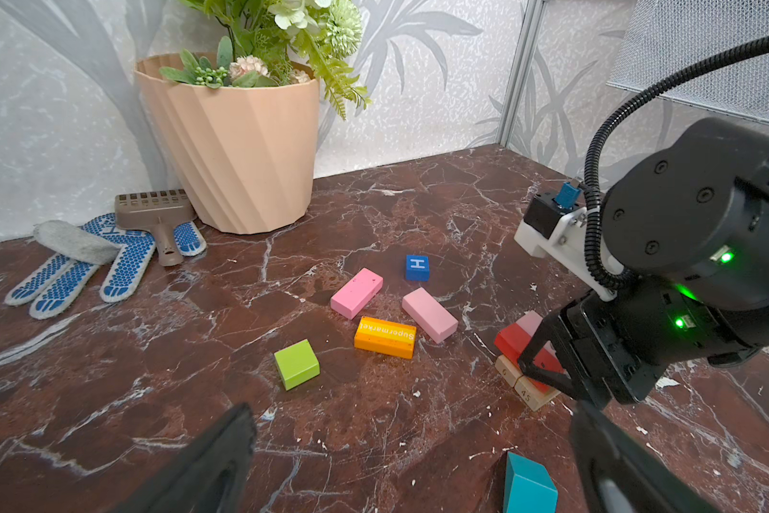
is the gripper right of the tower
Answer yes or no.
no

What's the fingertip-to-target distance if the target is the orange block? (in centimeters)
22.7

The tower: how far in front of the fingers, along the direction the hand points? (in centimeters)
17.7

